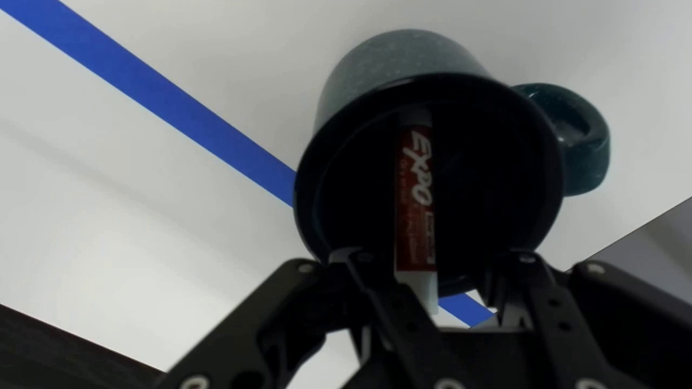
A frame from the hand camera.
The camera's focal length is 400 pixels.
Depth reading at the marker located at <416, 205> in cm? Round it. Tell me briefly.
Close to 17 cm.
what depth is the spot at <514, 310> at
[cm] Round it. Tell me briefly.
Its depth is about 11 cm.
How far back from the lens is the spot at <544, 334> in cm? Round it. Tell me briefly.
Its depth is about 8 cm.
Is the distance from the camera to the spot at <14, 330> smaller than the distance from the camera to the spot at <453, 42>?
No.
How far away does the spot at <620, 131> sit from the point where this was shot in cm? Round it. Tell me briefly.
The camera is 23 cm from the spot at <620, 131>.
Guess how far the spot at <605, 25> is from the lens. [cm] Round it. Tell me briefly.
About 20 cm.
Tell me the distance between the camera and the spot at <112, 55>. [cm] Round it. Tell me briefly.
Its depth is about 21 cm.
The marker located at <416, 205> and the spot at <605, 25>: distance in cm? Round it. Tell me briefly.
I'd say 14 cm.
